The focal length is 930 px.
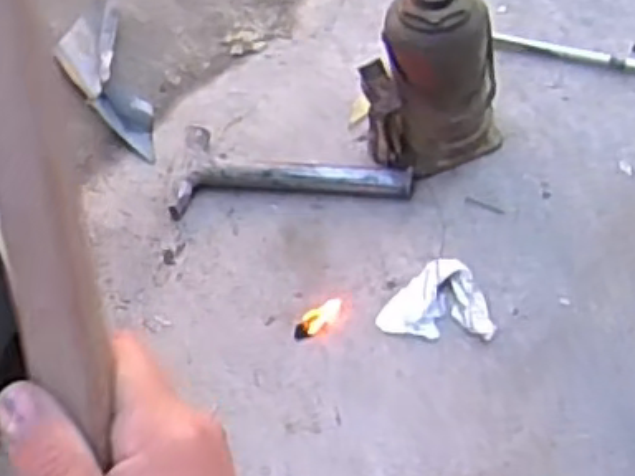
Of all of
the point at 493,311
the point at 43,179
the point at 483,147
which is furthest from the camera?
the point at 483,147

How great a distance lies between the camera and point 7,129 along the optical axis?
333mm

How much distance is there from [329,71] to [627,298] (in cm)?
47.7

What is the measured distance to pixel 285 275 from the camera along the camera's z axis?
104.5 cm

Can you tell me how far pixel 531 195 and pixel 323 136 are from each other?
26.7cm

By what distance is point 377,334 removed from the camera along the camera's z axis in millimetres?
995

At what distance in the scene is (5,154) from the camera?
1.098ft

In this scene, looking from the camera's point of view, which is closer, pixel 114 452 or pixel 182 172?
pixel 114 452

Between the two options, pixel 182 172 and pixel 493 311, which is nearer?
pixel 493 311

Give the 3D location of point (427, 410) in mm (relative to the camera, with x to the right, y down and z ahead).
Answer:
(107, 168, 936)

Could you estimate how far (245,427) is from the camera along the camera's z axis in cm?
95.9

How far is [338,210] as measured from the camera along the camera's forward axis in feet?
3.56

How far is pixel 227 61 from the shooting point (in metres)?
1.24

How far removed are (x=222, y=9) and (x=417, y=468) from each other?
690 millimetres

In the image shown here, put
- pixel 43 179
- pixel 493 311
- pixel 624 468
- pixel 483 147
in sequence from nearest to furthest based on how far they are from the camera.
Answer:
1. pixel 43 179
2. pixel 624 468
3. pixel 493 311
4. pixel 483 147

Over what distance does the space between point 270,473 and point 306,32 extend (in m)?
0.60

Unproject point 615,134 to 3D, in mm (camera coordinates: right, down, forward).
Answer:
(349, -122, 1093)

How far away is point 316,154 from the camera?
1.15m

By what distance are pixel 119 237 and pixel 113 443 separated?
765mm

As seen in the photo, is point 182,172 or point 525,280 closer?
point 525,280

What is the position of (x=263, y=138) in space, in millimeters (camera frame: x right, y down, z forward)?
(-68, -127, 1170)

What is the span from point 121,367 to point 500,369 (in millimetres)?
634

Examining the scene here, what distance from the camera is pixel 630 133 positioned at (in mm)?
1094
